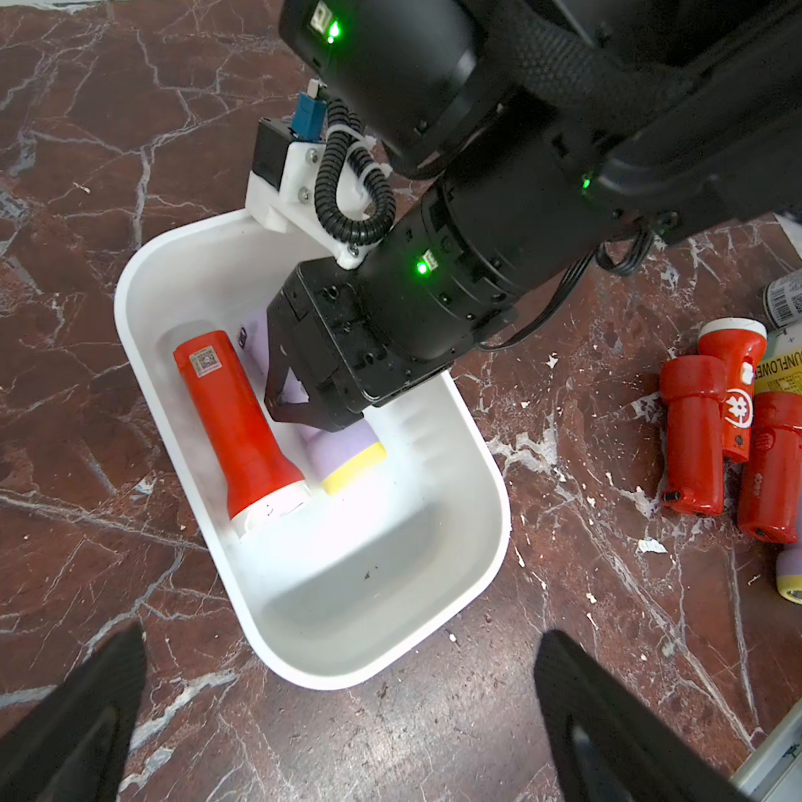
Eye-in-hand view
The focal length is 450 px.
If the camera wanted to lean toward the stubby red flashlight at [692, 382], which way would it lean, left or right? Right
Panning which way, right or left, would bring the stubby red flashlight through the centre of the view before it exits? Right
